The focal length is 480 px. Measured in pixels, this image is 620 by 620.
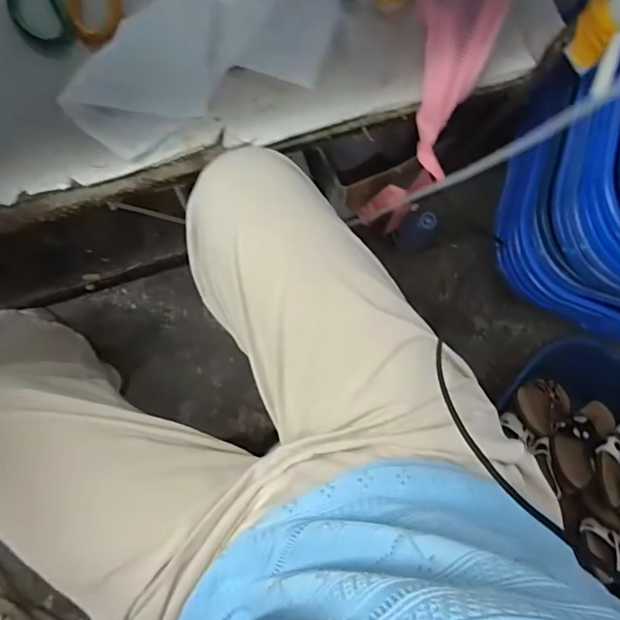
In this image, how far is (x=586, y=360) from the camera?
90.2 cm

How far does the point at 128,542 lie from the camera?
50.3 cm

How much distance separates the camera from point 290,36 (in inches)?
19.59

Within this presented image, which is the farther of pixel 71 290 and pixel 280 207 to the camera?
pixel 71 290

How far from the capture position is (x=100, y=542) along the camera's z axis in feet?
1.629

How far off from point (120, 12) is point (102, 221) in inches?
17.13

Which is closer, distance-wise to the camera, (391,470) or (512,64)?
(391,470)

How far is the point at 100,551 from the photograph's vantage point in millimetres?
495

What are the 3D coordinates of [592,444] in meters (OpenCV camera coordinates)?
(0.512, 0.244, 0.798)

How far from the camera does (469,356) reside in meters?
1.009

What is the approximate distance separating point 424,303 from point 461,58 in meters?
0.609

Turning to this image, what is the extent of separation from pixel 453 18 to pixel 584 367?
738 millimetres

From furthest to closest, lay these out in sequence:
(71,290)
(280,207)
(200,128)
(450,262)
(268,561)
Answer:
1. (450,262)
2. (71,290)
3. (200,128)
4. (280,207)
5. (268,561)

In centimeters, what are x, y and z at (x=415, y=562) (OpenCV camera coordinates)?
(6.0, 14.1, 25.9)

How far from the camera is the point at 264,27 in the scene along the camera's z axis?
495mm

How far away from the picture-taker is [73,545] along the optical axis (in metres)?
0.490

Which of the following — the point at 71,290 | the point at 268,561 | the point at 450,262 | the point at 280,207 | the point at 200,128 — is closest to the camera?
the point at 268,561

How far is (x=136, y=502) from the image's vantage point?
1.687 ft

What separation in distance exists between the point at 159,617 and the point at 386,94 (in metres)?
0.558

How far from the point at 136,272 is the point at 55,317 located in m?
0.212

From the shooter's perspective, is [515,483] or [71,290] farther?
[71,290]

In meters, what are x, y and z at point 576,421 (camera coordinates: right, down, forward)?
(0.506, 0.211, 0.840)

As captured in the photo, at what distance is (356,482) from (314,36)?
1.448 feet
